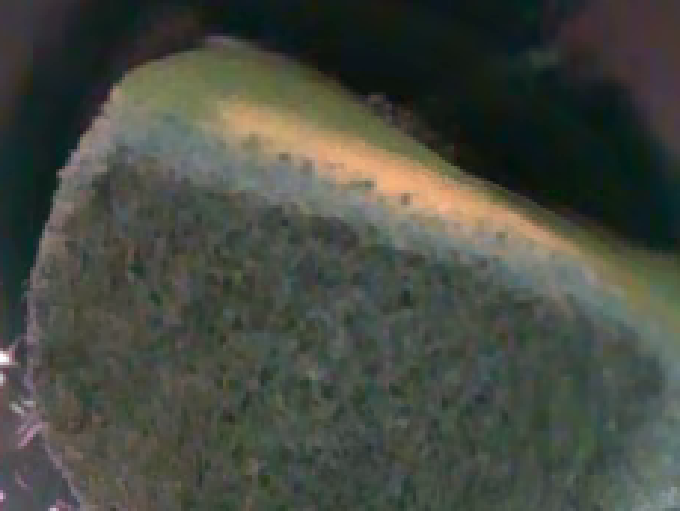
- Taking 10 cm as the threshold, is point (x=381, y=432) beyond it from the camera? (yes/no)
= no
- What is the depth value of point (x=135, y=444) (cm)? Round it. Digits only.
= 8
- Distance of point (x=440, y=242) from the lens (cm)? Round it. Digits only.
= 8
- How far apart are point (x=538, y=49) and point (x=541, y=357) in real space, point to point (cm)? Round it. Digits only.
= 3
